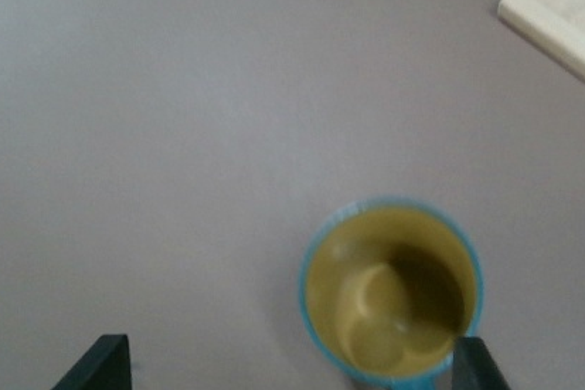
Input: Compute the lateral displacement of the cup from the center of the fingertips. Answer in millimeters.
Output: right by 49
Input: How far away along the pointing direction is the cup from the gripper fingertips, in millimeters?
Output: 176
